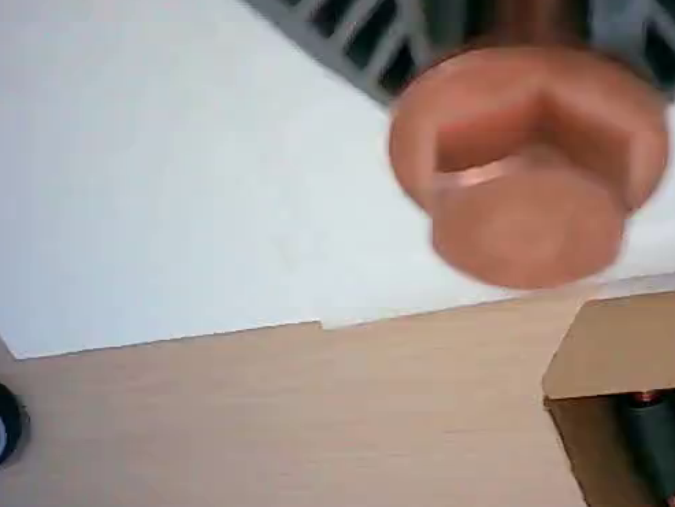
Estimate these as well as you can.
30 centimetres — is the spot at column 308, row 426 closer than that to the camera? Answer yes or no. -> Yes.
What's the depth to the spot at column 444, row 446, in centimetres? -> I'd say 23.6 centimetres.
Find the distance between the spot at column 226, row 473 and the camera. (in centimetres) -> Roughly 25.0 centimetres.
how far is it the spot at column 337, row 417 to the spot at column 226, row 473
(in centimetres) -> About 5.2 centimetres.
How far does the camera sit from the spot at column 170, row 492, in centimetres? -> 25.4 centimetres, roughly.
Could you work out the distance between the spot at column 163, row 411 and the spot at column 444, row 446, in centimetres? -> Roughly 11.0 centimetres in a straight line.
